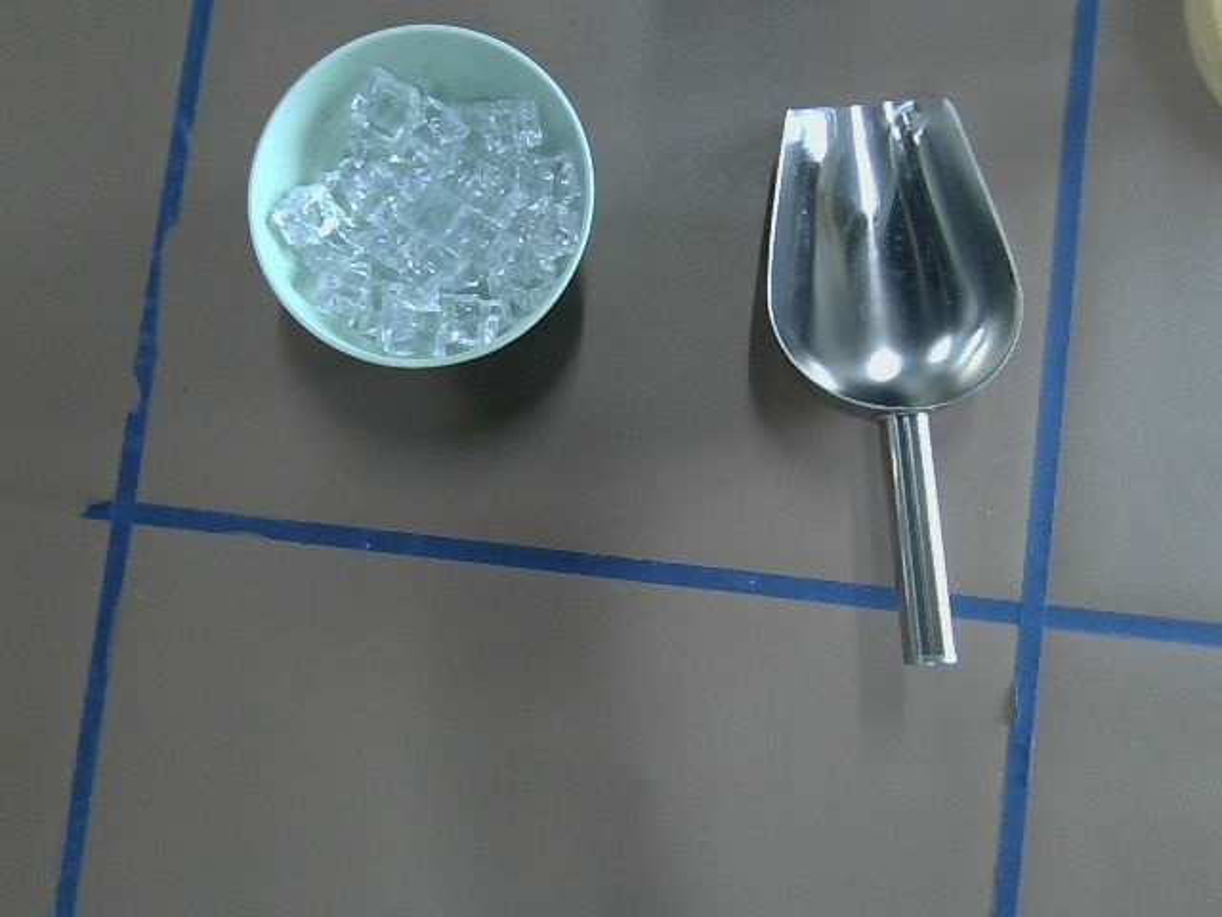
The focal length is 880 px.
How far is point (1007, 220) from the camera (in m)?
0.388
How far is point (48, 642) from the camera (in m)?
0.396
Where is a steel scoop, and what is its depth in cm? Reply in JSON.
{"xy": [892, 287], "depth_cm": 36.5}
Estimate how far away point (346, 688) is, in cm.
38.9
